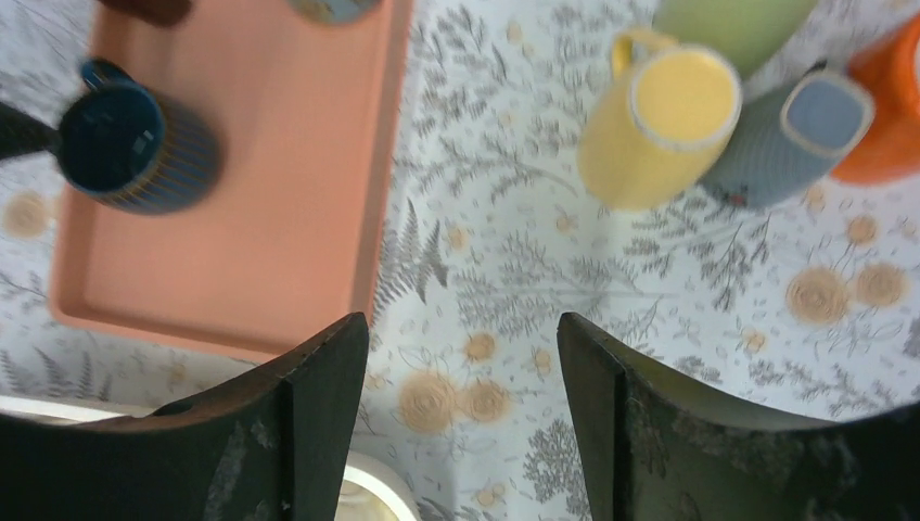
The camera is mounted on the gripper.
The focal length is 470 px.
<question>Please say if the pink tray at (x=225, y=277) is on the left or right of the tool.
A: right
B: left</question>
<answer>B</answer>
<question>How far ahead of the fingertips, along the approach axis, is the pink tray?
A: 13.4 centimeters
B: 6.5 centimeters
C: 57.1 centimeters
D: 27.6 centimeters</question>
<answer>A</answer>
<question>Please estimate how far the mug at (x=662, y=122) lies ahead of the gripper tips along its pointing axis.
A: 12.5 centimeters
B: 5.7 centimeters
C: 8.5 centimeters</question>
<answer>A</answer>
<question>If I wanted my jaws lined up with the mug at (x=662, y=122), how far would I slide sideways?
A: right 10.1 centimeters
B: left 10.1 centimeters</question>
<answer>A</answer>
